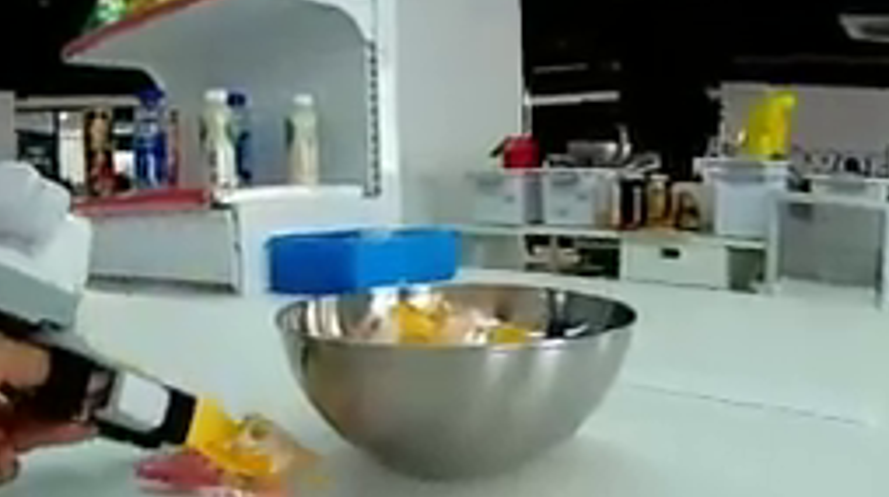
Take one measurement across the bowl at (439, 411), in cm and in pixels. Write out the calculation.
Physical size ≈ 15.6 cm
Edges: (299, 381), (614, 381)
Size in the image = 614 − 299 = 315 px
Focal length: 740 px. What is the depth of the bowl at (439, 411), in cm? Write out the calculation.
Distance from the camera = focal length × physical size / size in the image = 740 × 15.6 / 315 = 36.6 cm
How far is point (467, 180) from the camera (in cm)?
308.8
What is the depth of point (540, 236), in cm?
298.2
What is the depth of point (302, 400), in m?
0.57
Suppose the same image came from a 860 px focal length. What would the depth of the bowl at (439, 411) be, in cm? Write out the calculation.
Distance from the camera = focal length × physical size / size in the image = 860 × 15.6 / 315 = 42.6 cm
